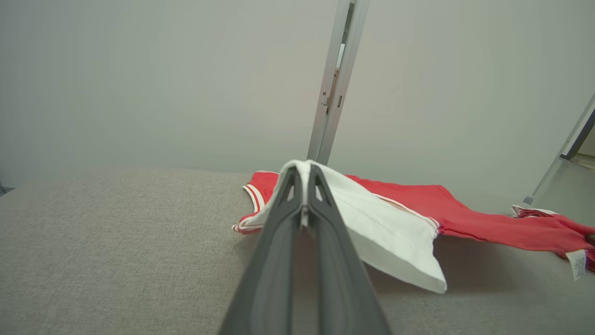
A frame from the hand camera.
Judging by eye, the point at <77, 205> is 28 cm from the camera.
The camera is separated from the point at <51, 76> by 57 cm.
The straight-line distance between the point at <386, 152> and the point at <252, 100> is 48 cm.
